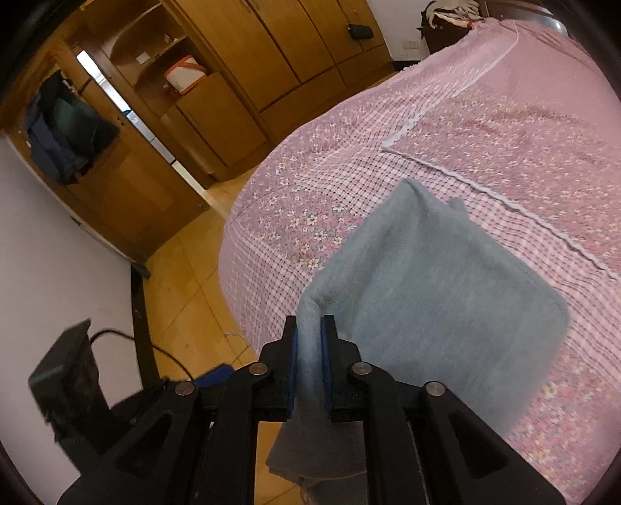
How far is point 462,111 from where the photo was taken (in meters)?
0.208

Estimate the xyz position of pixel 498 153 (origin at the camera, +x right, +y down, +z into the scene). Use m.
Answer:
(0.184, -0.101, 0.159)

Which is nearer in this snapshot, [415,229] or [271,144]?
[415,229]

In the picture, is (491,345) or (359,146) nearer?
(491,345)

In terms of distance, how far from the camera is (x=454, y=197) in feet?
0.518

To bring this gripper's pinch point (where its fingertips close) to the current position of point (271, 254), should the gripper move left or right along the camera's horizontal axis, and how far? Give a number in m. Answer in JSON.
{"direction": "left", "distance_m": 0.040}

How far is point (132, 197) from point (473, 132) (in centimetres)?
166.4

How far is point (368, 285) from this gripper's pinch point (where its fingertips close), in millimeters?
40

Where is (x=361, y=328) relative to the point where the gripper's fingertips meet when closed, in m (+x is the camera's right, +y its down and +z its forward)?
(0.028, 0.005, 0.001)

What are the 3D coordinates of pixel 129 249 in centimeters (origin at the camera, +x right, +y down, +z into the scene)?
(-136.5, -4.9, 138.3)

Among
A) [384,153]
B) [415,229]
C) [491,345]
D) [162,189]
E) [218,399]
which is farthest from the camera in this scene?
[162,189]

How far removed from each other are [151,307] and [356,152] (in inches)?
60.94

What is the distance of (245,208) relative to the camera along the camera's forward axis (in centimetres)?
28.2

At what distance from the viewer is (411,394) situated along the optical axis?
6.5 cm

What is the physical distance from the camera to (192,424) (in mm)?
50

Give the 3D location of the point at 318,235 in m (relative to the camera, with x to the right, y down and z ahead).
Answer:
(0.007, -0.019, 0.214)

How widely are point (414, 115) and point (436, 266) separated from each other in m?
0.225

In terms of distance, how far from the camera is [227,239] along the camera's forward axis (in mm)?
286

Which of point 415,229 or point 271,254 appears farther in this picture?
point 271,254

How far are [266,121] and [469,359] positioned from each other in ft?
5.203

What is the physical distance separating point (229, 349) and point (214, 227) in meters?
0.769

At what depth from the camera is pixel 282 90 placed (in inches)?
49.29

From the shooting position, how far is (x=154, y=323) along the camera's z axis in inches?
45.84

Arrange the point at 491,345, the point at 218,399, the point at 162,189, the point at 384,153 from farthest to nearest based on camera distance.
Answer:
the point at 162,189
the point at 384,153
the point at 491,345
the point at 218,399

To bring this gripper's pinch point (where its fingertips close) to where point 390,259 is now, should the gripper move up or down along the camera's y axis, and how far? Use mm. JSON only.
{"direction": "up", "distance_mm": 35}

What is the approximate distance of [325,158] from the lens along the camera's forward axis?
10.34 inches

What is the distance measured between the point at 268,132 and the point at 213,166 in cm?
43.4
